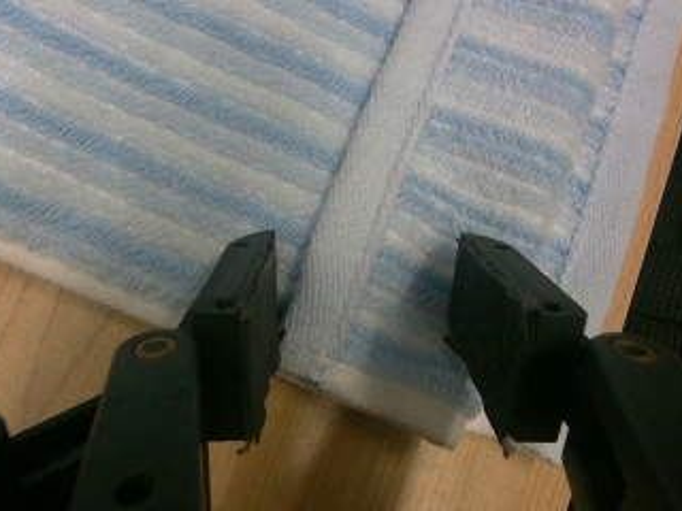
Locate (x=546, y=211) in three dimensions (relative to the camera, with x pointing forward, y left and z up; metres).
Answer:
(0.144, -0.063, 0.013)

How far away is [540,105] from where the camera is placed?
14.7cm

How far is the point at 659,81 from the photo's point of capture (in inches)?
6.33

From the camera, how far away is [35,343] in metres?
0.117

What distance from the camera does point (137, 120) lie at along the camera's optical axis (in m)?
0.128

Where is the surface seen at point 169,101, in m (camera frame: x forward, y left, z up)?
(0.130, 0.049, 0.044)

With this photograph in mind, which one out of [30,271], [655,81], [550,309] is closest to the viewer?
[550,309]

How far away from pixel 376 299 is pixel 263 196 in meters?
0.043

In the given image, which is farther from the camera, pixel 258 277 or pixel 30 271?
pixel 30 271

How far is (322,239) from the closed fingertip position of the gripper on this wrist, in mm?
24

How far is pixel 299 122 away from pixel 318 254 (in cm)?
4.0

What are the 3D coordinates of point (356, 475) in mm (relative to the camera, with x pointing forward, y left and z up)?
(127, -4, -61)

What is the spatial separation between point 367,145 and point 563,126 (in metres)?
0.063

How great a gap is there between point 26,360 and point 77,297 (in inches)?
0.80

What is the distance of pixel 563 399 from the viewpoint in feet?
0.255

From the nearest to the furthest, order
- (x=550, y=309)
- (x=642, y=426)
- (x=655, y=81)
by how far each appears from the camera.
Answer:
(x=642, y=426)
(x=550, y=309)
(x=655, y=81)

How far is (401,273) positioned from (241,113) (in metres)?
0.065

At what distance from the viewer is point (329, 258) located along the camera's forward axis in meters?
0.131

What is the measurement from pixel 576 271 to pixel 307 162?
8.9 cm

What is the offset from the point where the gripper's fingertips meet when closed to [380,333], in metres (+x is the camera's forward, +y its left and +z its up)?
(0.017, -0.006, -0.014)

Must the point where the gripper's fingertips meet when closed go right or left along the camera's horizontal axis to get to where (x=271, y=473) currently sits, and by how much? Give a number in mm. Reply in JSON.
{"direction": "left", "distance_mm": 24}

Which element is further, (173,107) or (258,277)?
(173,107)

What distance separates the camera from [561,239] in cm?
14.6

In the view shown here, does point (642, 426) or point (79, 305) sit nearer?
point (642, 426)

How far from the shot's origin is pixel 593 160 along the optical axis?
15.2cm

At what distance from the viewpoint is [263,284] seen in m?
0.087

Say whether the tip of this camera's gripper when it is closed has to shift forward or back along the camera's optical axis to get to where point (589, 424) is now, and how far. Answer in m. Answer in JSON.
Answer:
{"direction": "back", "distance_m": 0.043}
